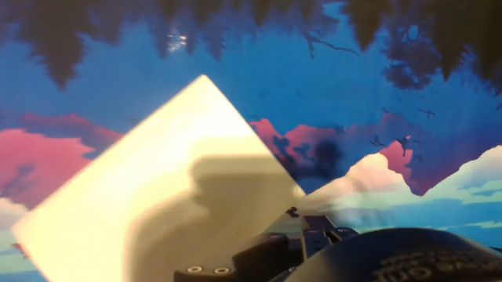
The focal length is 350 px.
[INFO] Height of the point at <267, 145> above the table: 0.000 m
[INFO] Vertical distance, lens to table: 0.335 m
